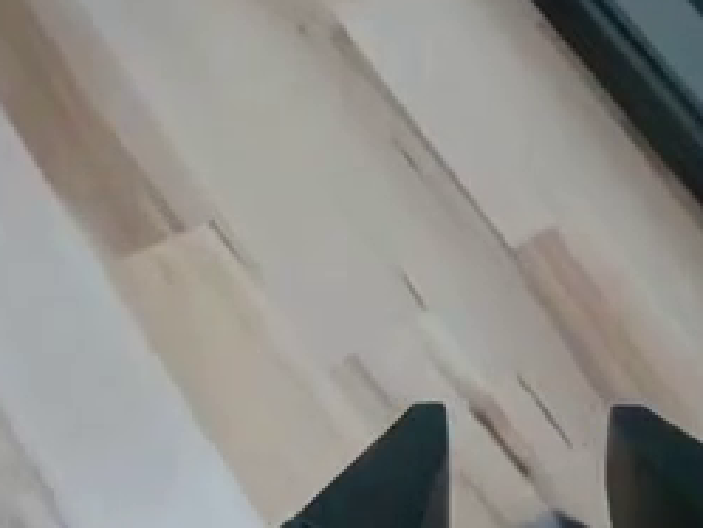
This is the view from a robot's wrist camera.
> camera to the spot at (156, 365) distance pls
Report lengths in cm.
Roughly 27.6 cm from the viewpoint.
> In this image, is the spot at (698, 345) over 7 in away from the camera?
Yes
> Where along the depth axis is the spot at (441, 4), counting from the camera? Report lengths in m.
That's 0.387 m.
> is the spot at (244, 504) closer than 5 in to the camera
No
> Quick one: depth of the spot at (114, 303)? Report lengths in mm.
Estimated at 282 mm.
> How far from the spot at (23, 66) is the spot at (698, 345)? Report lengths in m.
Approximately 0.258 m.
